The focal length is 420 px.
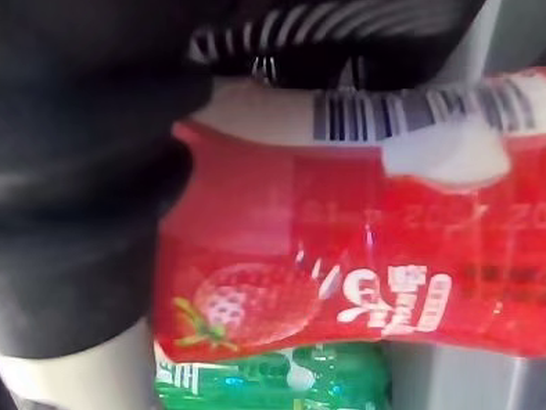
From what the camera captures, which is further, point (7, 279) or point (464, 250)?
point (464, 250)

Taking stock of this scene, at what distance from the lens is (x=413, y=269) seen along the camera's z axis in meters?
0.083

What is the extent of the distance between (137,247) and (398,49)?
64 millimetres

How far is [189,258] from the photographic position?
0.260 ft

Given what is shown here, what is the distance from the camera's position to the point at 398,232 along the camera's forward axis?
82mm

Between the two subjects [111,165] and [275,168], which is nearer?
[111,165]

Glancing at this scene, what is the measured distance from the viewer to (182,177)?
6.6 centimetres

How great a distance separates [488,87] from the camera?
90 millimetres

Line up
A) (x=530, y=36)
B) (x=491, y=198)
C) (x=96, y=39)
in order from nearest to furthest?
(x=96, y=39) → (x=491, y=198) → (x=530, y=36)

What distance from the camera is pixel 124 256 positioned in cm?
6.2

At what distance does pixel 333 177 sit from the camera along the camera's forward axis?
0.274ft

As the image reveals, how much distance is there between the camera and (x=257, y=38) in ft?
0.273

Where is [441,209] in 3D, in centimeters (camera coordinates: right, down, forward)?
(3.0, 0.1, 8.1)

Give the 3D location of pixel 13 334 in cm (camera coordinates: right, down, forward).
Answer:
(-4.2, 2.0, 6.1)

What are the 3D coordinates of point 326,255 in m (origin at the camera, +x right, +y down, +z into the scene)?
(0.010, 0.010, 0.083)

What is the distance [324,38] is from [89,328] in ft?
0.221

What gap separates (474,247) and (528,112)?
0.027 meters

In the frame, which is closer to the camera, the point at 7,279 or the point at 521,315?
the point at 7,279

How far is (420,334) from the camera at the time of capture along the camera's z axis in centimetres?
9.0

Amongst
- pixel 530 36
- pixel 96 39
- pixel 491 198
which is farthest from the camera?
pixel 530 36

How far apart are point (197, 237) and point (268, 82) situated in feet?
0.122

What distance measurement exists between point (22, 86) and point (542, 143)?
8.4 cm
